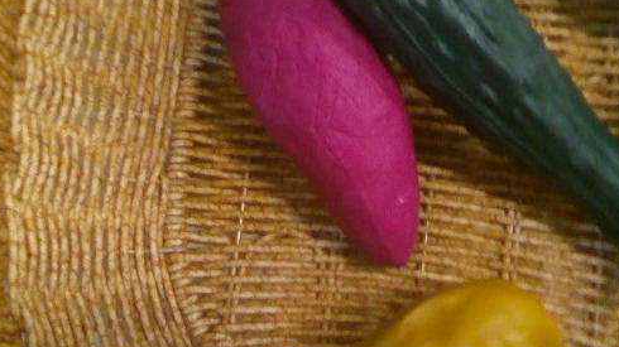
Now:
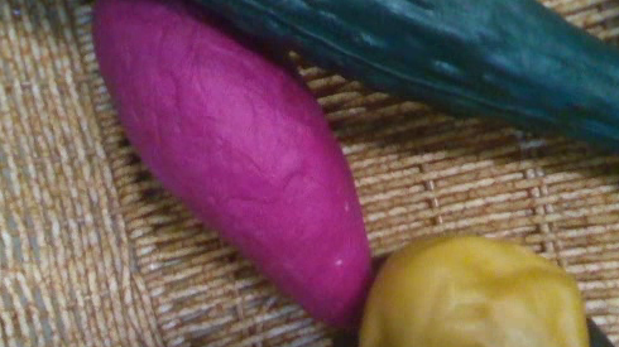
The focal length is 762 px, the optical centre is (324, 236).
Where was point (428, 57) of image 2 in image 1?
[480, 79]
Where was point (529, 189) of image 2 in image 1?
[506, 226]
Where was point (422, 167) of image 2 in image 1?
[429, 177]
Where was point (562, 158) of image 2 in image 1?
[540, 210]
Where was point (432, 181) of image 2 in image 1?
[433, 191]
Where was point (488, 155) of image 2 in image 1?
[484, 187]
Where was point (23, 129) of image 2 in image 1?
[123, 23]
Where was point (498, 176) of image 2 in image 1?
[486, 206]
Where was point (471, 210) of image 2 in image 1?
[455, 225]
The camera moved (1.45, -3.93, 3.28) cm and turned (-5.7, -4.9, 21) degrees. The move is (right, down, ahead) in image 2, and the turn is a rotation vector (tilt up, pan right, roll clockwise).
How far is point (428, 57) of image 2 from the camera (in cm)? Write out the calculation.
Match in image 1: (480, 79)
Lens distortion: small
Corrected for the turn = (480, 79) rotated by (5.7, 4.9, -21) degrees = (469, -64)
Shift in y = -64 - 57 = -121 px
Pixels from centre = -64 - 236 = -300 px
Depth = (focal length × move down - pixels from centre × move ahead) / shift = (762 × (-3.93) - (-300) × 3.28) / (-121) = (-2994.66 - (-984)) / (-121) = -2010.66 / (-121) = 16.6 cm
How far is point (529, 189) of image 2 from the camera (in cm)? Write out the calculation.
Match in image 1: (506, 226)
Lens distortion: small
Corrected for the turn = (506, 226) rotated by (5.7, 4.9, -21) degrees = (547, 71)
Shift in y = 71 - 189 = -118 px
Pixels from centre = 71 - 236 = -165 px
Depth = (focal length × move down - pixels from centre × move ahead) / shift = (762 × (-3.93) - (-165) × 3.28) / (-118) = (-2994.66 - (-541.2)) / (-118) = -2453.46 / (-118) = 20.8 cm
